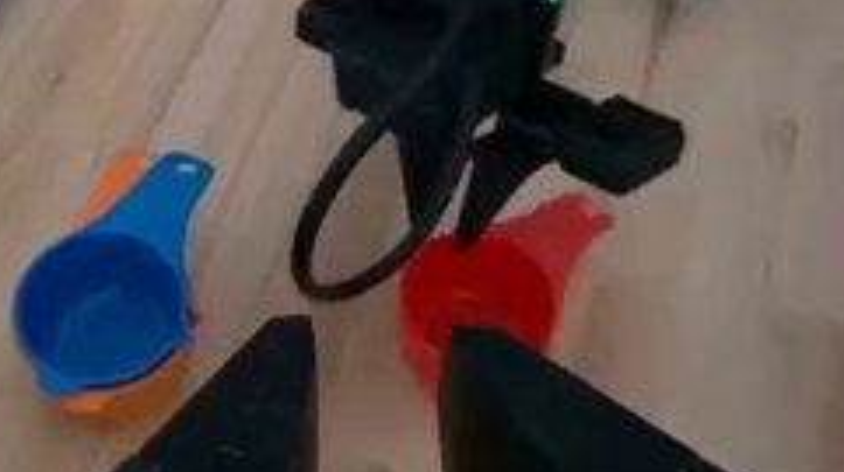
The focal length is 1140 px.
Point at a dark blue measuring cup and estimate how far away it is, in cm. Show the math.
Location: (99, 305)
Edges: (87, 229), (181, 347)
Apparent size = sqrt((181 - 87)^2 + (347 - 229)^2) = 151 px
Real size: about 7.2 cm
Distance from the camera = focal length * real size / apparent size = 1140 * 7.2 / 151 = 54.4 cm
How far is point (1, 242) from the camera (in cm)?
60.0
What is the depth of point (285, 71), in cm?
67.5
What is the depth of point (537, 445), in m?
0.078
